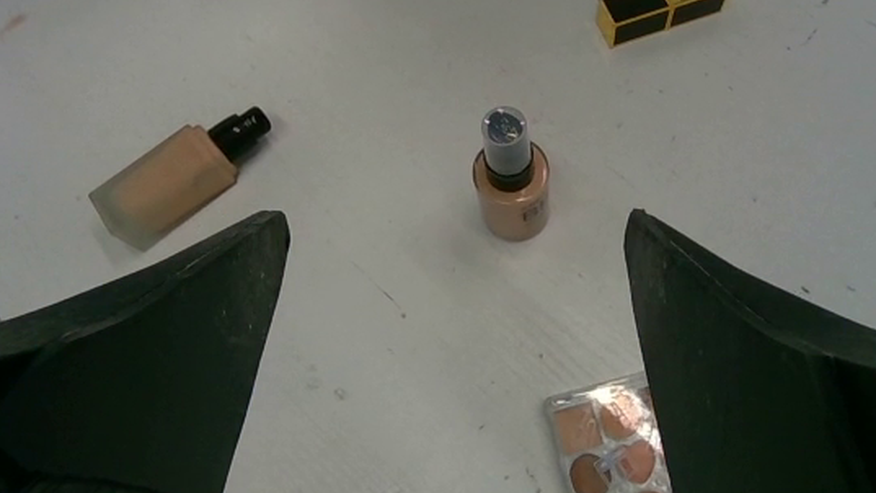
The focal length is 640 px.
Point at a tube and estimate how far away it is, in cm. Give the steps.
Position in the image: (173, 182)
Edges: (108, 227), (265, 116)
Apparent size = √((265 - 108)² + (227 - 116)²) = 192 px
Real size ≈ 10.1 cm
Depth = focal length × real size / apparent size = 640 × 10.1 / 192 = 33.7 cm
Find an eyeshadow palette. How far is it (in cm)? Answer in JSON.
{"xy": [615, 475], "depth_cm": 28.5}
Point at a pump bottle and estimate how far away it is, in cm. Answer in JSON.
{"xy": [509, 191], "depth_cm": 29.4}
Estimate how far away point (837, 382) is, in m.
0.06
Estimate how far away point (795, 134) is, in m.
0.35
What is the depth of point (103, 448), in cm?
7.8
